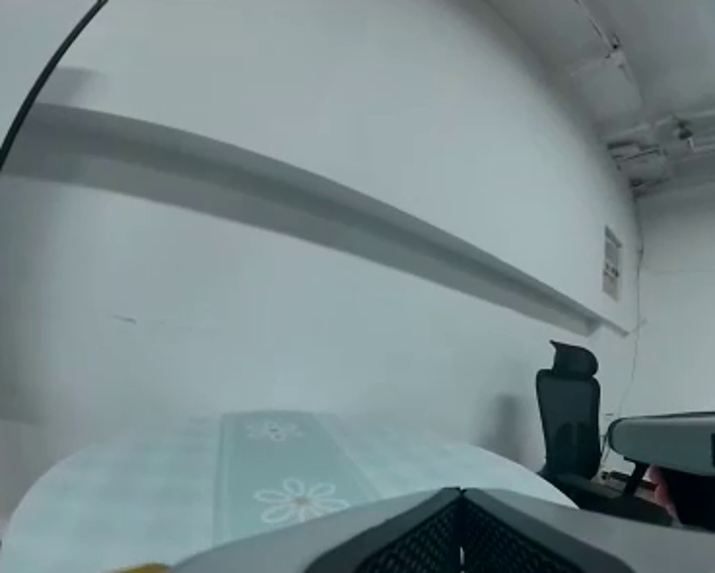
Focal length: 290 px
Which is more close to camera, the spot at pixel 700,399 or the spot at pixel 698,263? Answer in a sentence.
Answer:
In the comparison between the spot at pixel 700,399 and the spot at pixel 698,263, the closer to the camera is the spot at pixel 700,399.
Is the spot at pixel 568,356 or is the spot at pixel 601,348 the farther one from the camera? Answer in a sentence.
Answer:
Of the spot at pixel 568,356 and the spot at pixel 601,348, the one with the larger depth is the spot at pixel 601,348.
Give an estimate of the distance between the spot at pixel 601,348 and the spot at pixel 700,399. Answer in a sentence.
Answer:
The distance of the spot at pixel 601,348 from the spot at pixel 700,399 is about 3.4 feet.
Under 3 feet from the camera, the spot at pixel 521,251? Return a boolean.
Answer:
false
How far apart, point to point, are the spot at pixel 280,171 and the spot at pixel 521,251? Answer in a sentence.
Answer:
In the real scene, the spot at pixel 280,171 and the spot at pixel 521,251 are separated by 3.6 feet, point to point.
